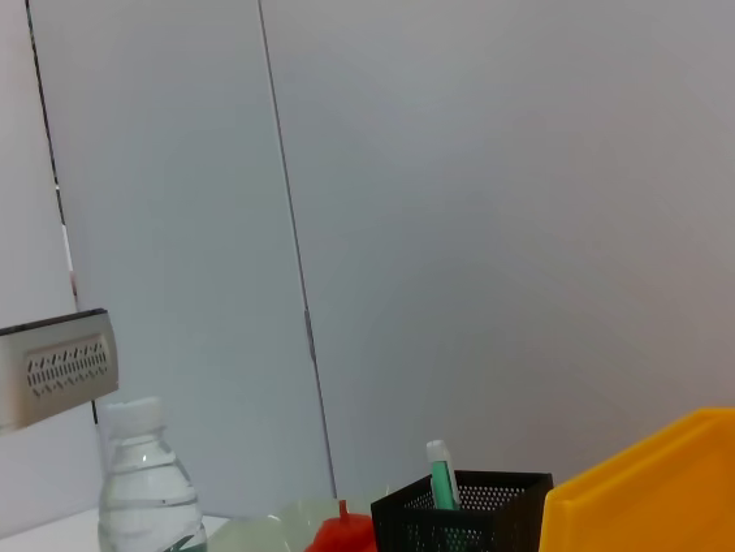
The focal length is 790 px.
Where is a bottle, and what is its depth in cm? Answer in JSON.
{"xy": [152, 534], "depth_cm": 45.2}
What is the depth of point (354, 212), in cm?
68.3
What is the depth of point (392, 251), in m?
0.661
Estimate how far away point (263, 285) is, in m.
0.778
